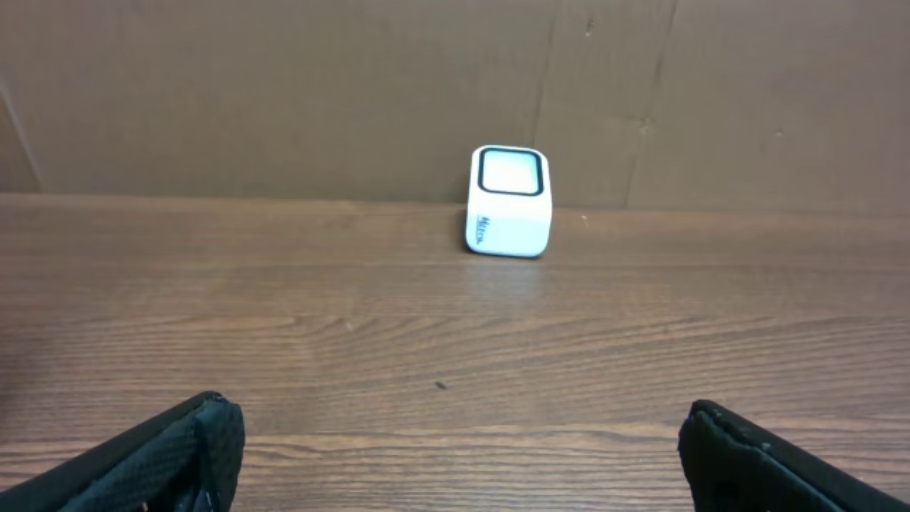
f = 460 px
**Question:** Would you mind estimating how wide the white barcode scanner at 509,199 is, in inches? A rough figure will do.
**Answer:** 3 in

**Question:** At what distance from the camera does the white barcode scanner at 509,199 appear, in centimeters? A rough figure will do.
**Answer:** 49 cm

